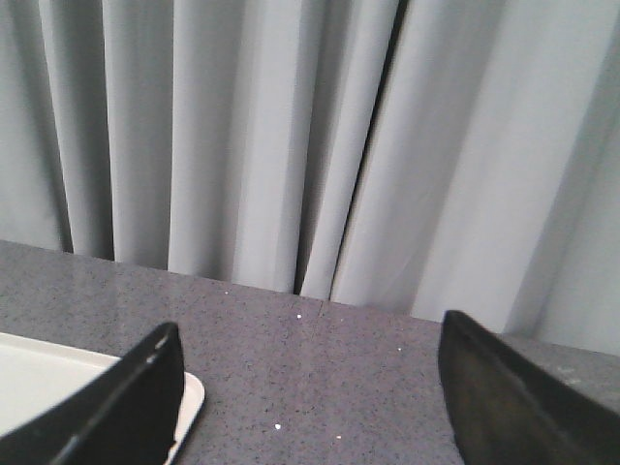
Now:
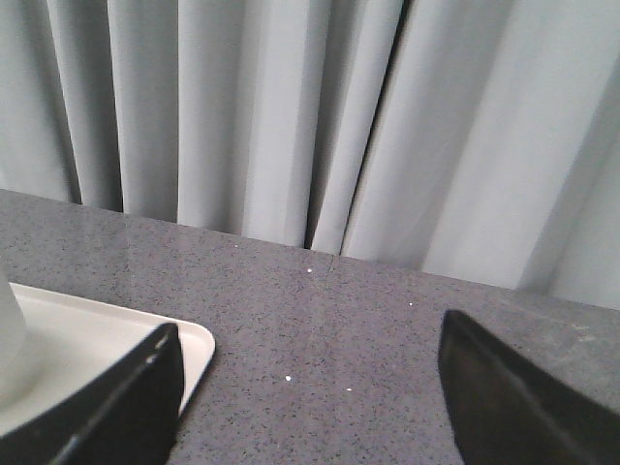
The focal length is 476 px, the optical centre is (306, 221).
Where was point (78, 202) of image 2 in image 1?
[70, 251]
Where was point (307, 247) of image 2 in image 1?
[296, 293]
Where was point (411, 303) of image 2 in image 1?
[399, 348]
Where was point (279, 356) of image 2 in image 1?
[269, 404]
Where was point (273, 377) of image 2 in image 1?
[263, 425]
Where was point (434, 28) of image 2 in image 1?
[413, 86]
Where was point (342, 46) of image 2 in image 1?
[328, 102]
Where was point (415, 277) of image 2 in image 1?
[403, 322]
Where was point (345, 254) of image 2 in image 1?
[334, 300]
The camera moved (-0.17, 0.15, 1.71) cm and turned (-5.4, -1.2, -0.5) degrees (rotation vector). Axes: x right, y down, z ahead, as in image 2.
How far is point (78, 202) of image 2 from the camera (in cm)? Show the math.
Same point in image 1: (70, 251)
Lens distortion: small
Corrected for the turn = (70, 251) rotated by (5.4, 1.2, 0.5) degrees = (83, 204)
Parallax in x = 83 - 78 = 5 px, too small to triangulate
Depth by eye: about 71.7 cm
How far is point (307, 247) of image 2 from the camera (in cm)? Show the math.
Same point in image 1: (296, 293)
Lens distortion: small
Corrected for the turn = (296, 293) rotated by (5.4, 1.2, 0.5) degrees = (306, 248)
Parallax in x = 306 - 307 = -1 px, too small to triangulate
Depth by eye: about 67.7 cm
